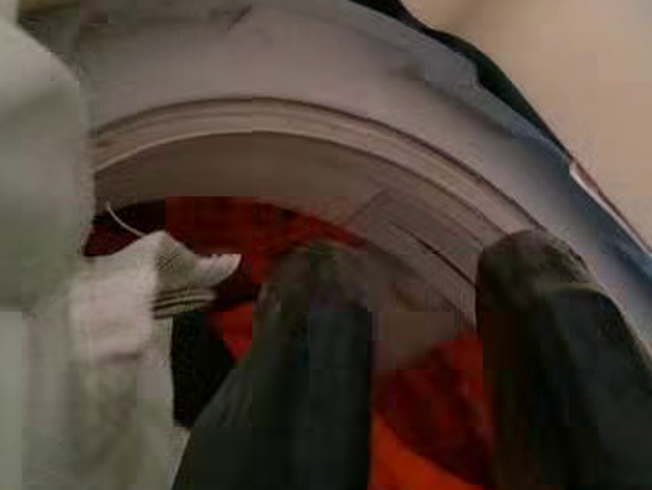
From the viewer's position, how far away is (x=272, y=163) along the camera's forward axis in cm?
34.4

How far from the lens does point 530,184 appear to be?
0.342 metres

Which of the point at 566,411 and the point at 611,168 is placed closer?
the point at 566,411

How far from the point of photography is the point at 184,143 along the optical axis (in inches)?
12.50

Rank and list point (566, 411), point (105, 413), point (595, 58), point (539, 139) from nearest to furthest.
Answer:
1. point (566, 411)
2. point (105, 413)
3. point (595, 58)
4. point (539, 139)

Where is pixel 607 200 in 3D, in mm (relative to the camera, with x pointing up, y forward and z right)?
(19, 304, 121)

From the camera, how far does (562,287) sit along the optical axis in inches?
3.05

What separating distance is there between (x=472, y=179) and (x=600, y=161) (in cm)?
6.6

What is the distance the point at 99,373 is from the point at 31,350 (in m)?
0.011

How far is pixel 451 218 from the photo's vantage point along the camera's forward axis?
362 millimetres

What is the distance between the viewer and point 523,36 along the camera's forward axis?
0.277m

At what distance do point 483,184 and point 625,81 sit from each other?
93 mm

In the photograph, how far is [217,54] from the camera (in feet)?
1.009

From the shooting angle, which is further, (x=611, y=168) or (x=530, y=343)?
(x=611, y=168)

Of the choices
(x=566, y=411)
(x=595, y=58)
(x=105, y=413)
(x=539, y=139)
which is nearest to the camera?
(x=566, y=411)

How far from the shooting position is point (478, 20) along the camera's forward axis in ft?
0.925

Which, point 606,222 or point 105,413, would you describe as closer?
point 105,413

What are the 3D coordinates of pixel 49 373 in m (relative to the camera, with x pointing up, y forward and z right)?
(-0.017, 0.097, -0.036)

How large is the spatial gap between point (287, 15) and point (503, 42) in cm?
9.6

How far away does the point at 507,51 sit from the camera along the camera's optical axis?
28.6 cm

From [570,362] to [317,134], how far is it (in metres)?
0.267

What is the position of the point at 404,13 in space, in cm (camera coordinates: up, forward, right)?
(10.2, 31.6, 3.5)
